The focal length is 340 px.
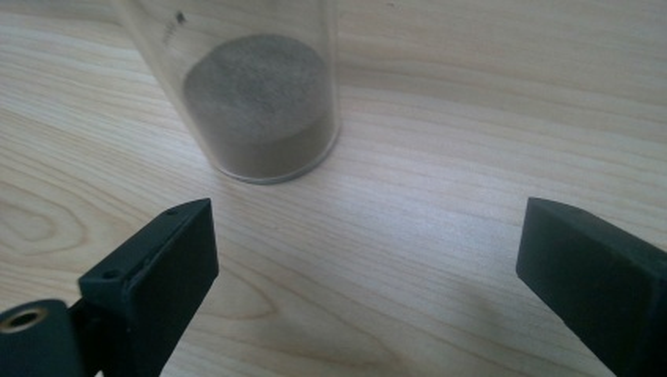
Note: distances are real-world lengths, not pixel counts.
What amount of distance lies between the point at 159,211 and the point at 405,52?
0.499 feet

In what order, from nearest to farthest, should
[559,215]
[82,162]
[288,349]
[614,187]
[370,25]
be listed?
[559,215] → [288,349] → [614,187] → [82,162] → [370,25]

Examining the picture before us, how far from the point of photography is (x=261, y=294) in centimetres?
12.9

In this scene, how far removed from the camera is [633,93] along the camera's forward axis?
0.168m

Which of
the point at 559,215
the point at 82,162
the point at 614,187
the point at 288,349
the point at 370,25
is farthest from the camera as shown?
the point at 370,25

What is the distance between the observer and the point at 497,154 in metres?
0.154

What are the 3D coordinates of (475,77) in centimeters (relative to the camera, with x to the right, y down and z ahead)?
(7.5, -5.9, 18.0)

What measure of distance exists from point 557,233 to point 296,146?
93 mm

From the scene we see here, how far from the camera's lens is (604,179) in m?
0.144

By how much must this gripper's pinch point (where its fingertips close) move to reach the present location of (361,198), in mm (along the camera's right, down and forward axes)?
(3, -2, 34)

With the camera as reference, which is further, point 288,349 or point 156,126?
point 156,126

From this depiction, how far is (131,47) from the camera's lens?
0.701 ft

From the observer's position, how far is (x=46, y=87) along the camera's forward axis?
20.0cm

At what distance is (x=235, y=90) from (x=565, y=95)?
0.528ft

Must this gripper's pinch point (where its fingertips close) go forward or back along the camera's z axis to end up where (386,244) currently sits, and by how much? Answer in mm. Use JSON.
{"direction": "forward", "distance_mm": 23}

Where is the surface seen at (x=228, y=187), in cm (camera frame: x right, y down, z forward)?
(-4.7, 0.0, 15.5)

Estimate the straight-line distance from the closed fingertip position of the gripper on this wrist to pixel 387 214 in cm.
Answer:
3.3

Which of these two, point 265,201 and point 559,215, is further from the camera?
point 265,201

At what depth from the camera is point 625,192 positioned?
0.459 ft

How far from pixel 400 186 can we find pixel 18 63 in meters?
0.246

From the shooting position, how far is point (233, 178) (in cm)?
15.6

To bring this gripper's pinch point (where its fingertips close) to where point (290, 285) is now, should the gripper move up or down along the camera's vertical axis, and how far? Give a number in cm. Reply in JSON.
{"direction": "down", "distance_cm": 3.0}

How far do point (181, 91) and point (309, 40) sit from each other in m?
0.044

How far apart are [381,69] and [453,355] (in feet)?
0.465

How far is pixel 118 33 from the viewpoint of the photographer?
222mm

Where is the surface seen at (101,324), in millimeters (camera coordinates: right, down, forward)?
(-39, 23, 57)
